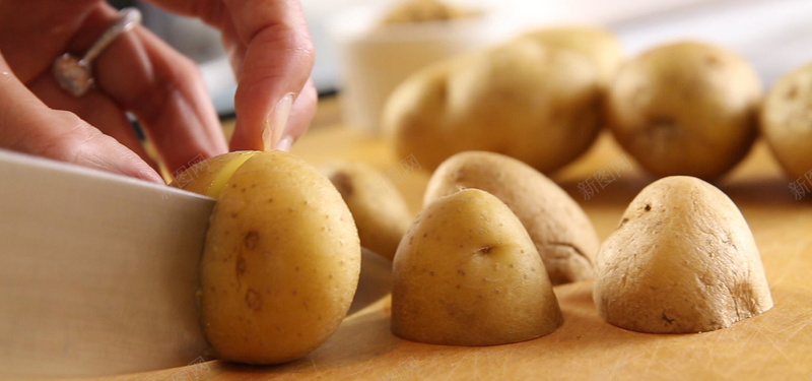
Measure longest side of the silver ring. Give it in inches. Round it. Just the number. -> 1
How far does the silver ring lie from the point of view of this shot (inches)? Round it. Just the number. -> 11
